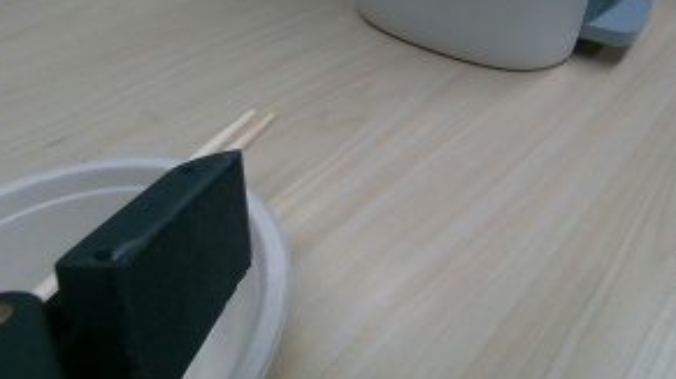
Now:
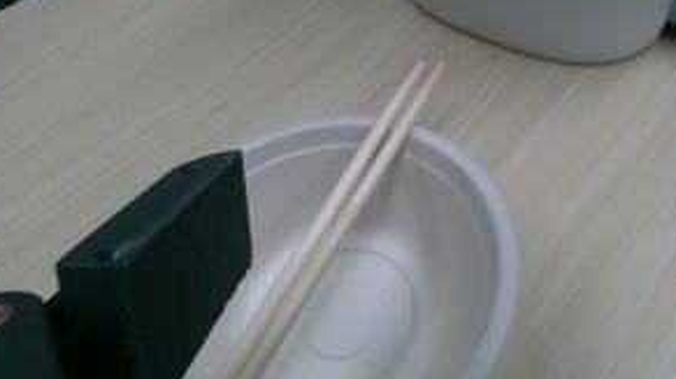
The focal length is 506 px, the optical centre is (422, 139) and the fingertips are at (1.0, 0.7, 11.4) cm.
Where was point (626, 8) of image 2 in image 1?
[546, 21]
